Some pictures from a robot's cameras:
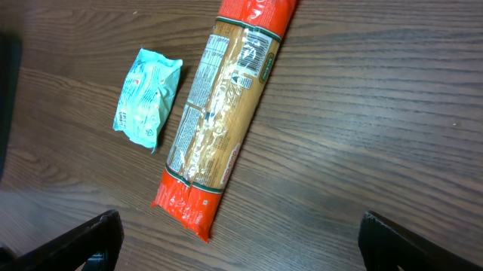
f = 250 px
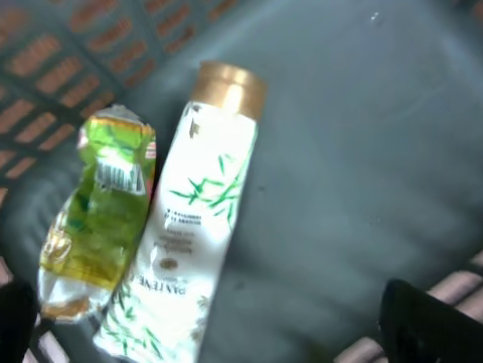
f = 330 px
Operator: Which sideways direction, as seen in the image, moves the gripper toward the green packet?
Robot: left
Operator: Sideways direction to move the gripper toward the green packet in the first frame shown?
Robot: left
